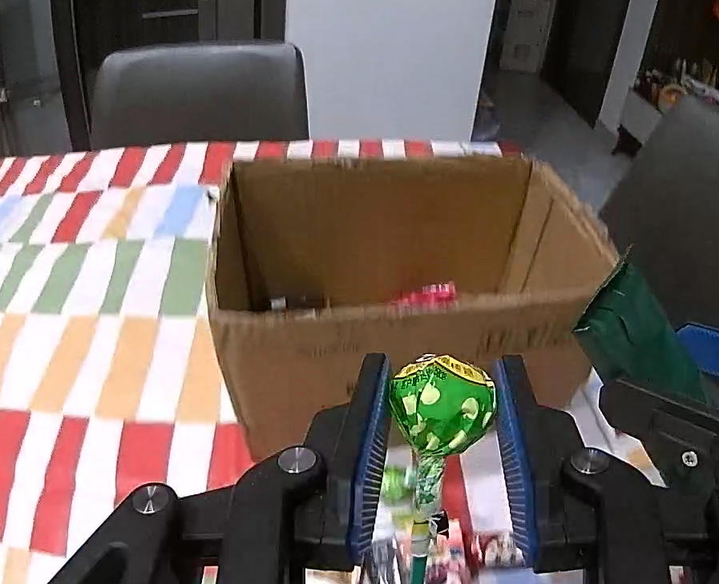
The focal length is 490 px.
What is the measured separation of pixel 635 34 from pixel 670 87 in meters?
0.448

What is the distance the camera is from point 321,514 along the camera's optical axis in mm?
75

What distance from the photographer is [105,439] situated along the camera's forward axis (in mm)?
332

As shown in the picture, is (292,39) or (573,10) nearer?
(292,39)

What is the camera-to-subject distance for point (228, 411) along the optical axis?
1.183 feet

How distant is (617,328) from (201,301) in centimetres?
37.9

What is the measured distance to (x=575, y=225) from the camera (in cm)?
31.0

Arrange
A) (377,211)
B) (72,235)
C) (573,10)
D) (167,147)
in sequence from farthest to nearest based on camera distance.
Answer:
(573,10), (167,147), (72,235), (377,211)

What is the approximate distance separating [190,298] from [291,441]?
0.197 metres

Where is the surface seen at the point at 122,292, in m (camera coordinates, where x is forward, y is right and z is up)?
(0.447, -0.235, -0.005)

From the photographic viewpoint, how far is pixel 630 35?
2.096 metres

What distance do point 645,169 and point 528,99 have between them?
2.427 meters

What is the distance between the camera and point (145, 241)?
0.503m

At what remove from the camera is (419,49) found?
1307mm

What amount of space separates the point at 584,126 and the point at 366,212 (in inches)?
109.31

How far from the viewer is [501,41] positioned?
316.6 cm

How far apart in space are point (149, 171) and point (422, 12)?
39.05 inches

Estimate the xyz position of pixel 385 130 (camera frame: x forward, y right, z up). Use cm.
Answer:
(149.0, 7.5, 50.6)

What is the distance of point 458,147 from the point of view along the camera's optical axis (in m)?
0.684

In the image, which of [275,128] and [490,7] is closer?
[275,128]

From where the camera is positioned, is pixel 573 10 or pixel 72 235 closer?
pixel 72 235

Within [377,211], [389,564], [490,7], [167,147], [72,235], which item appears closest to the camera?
[389,564]

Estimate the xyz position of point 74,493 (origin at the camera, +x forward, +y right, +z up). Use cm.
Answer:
(29.6, -21.3, -14.9)
